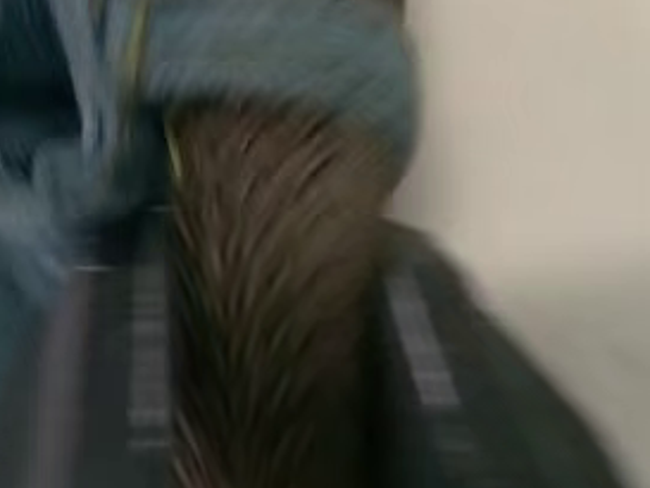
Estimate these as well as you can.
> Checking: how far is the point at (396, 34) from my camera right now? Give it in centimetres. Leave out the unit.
9.1
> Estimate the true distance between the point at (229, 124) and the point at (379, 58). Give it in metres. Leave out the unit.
0.016
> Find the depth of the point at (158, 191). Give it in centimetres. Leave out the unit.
8.5
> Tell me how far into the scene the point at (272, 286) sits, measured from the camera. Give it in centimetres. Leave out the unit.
7.9
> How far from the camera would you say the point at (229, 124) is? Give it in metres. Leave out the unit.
0.082
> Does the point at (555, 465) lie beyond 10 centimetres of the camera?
No.
